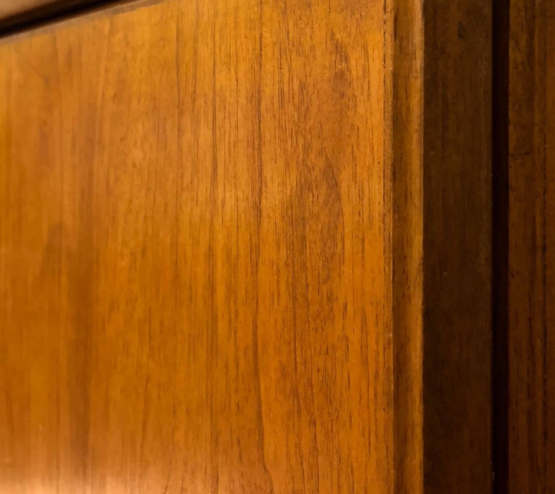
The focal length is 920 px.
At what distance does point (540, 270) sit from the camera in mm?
204

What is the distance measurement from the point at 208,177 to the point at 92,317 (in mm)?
80

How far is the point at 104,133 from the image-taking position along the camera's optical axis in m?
0.28

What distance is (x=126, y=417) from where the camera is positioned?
0.91 ft

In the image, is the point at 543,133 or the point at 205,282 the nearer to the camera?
the point at 543,133

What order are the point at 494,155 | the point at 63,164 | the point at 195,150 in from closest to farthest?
the point at 494,155, the point at 195,150, the point at 63,164

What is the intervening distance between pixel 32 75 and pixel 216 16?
0.11 meters

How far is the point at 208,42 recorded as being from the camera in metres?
0.24

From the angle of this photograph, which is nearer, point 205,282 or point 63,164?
point 205,282

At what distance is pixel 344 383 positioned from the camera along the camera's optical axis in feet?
0.67

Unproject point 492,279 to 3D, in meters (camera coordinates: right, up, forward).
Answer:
(0.05, -0.01, 0.20)

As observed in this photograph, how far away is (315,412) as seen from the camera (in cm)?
21

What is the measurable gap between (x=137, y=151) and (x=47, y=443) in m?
0.12

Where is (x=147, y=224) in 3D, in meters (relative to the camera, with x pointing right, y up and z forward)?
(-0.04, 0.01, 0.26)

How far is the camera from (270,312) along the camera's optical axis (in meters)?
0.22

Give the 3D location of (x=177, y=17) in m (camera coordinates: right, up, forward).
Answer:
(-0.03, 0.06, 0.25)

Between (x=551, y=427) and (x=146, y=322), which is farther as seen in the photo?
(x=146, y=322)

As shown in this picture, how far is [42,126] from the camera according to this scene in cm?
31

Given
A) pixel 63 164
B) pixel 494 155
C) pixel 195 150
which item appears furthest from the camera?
pixel 63 164

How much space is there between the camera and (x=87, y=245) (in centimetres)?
29

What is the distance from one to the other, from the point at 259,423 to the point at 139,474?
63 mm

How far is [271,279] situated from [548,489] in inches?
3.1

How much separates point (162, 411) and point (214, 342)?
34mm
